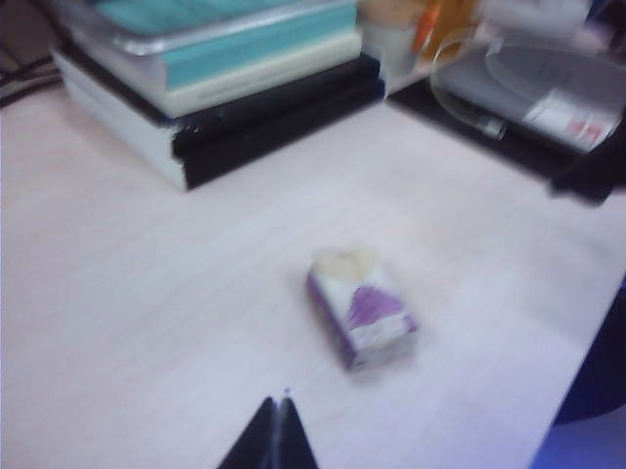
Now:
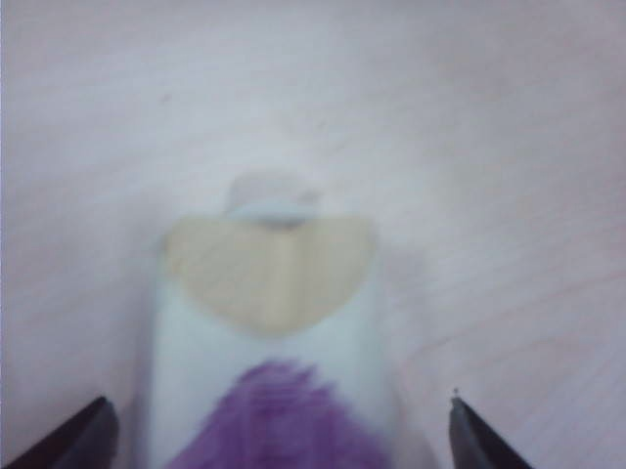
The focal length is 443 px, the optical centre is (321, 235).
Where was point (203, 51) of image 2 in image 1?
[285, 210]
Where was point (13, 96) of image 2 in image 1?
[227, 242]
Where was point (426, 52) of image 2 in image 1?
[368, 190]
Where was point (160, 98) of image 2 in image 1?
[279, 230]
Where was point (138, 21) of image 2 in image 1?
[255, 205]
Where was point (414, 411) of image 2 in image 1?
[410, 306]
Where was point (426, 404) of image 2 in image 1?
[414, 303]
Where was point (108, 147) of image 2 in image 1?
[270, 251]
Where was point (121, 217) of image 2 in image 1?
[288, 271]
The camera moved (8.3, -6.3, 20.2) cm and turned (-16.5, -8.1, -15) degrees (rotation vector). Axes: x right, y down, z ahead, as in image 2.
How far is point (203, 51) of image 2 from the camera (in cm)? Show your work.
Match in image 1: (285, 210)
Lens distortion: small
Corrected for the turn = (285, 210) rotated by (16.5, 8.1, 15) degrees = (373, 77)
Parallax in x = 373 - 203 = 170 px
Pixels from centre = 373 - 321 = 52 px
Depth = (focal length · move right - pixels from centre · move ahead) / parallax = (443 · 8.3 - 52 · 20.2) / 170 = (3676.9 - 1050.4) / 170 = 2626.5 / 170 = 15.4 cm
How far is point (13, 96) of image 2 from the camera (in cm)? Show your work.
Match in image 1: (227, 242)
Lens distortion: small
Corrected for the turn = (227, 242) rotated by (16.5, 8.1, 15) degrees = (306, 96)
Parallax in x = 306 - 13 = 293 px
Pixels from centre = 306 - 321 = -15 px
Depth = (focal length · move right - pixels from centre · move ahead) / parallax = (443 · 8.3 - (-15) · 20.2) / 293 = (3676.9 - (-303)) / 293 = 3979.9 / 293 = 13.6 cm
